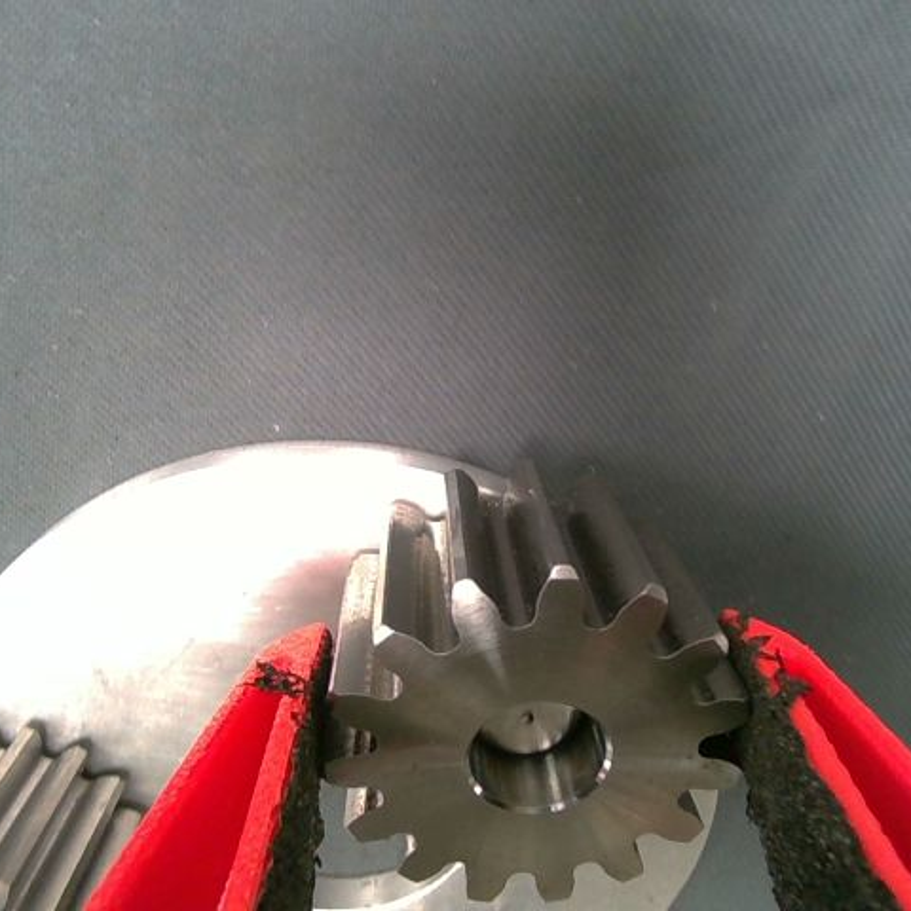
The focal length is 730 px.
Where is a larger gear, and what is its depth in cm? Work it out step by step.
Position in the image: (541, 701)
Opposite edges: (338, 665), (747, 711)
Size in the image = sqrt((747 - 338)^2 + (711 - 665)^2) = 412 px
Actual size: about 4.6 cm
Distance from the camera = focal length * actual size / size in the image = 730 * 4.6 / 412 = 8.2 cm
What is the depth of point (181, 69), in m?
0.093
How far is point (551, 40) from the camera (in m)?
0.096
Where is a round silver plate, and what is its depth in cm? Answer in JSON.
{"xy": [116, 634], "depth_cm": 11.2}
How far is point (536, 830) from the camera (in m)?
0.085
